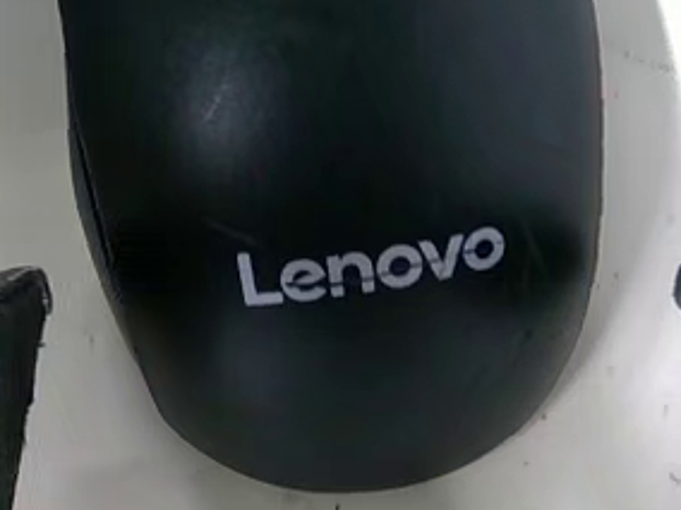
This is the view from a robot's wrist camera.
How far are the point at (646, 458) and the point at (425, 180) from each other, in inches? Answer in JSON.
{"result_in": 2.1}
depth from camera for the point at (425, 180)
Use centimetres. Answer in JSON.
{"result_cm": 9.6}
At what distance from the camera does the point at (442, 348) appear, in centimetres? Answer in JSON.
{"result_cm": 10.0}
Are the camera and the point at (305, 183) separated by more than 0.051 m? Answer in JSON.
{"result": true}
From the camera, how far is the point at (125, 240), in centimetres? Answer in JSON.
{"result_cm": 10.1}
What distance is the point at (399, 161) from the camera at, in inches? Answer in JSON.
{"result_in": 3.8}
